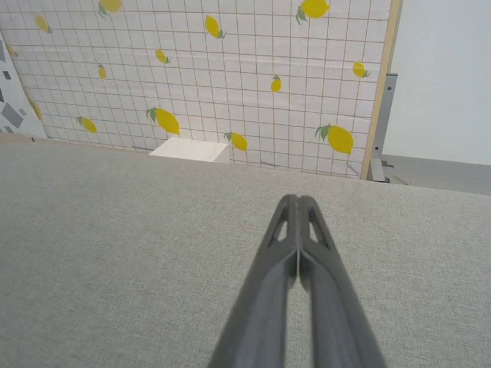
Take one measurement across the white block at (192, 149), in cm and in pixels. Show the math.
Actual size ≈ 24.0 cm
Edge pixels: (160, 146), (229, 153)
Apparent size = √((229 - 160)² + (153 - 146)²) = 69 px
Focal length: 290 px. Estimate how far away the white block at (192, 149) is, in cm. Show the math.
Distance from the camera = focal length · actual size / apparent size = 290 · 24.0 / 69 = 100.9 cm
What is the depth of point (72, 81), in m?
1.009
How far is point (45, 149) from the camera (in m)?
0.495
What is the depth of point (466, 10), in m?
0.812
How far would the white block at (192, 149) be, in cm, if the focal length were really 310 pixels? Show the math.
Distance from the camera = focal length · actual size / apparent size = 310 · 24.0 / 69 = 107.8 cm
